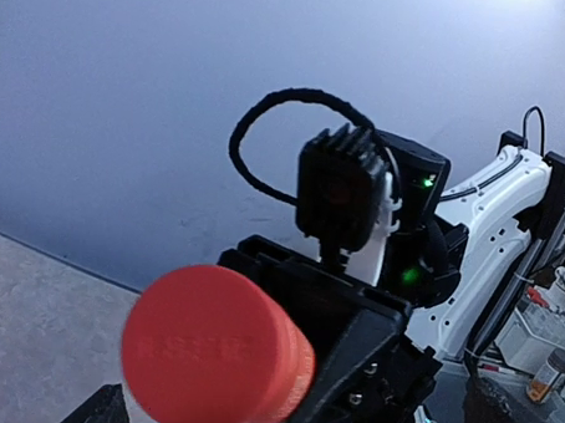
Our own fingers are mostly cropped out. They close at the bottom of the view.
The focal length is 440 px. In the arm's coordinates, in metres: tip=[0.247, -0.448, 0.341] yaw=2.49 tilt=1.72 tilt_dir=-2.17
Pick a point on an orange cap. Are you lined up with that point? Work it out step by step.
Orange cap: at (217, 361)
Spot straight below the gripper: below the image
Gap right in the image ≈ -0.019 m
Gap up in the image ≈ 0.020 m
Image right, in the arm's axes = (cos(yaw), sin(yaw)) = (cos(2.49), sin(2.49)) = (-0.795, 0.606)
Image up, in the arm's axes = (-sin(yaw), cos(yaw)) = (-0.606, -0.795)
Move = gap right × image right + gap up × image up = -0.019 × (-0.795, 0.606) + 0.020 × (-0.606, -0.795) = (0.003, -0.027) m
Goal = tip + move = (0.247, -0.448) + (0.003, -0.027) = (0.250, -0.475) m
Distance to move = √(0.003² + (-0.027)²) = 0.027 m
Lined up (within 0.02 m)? 0.027 ≥ 0.02, so no
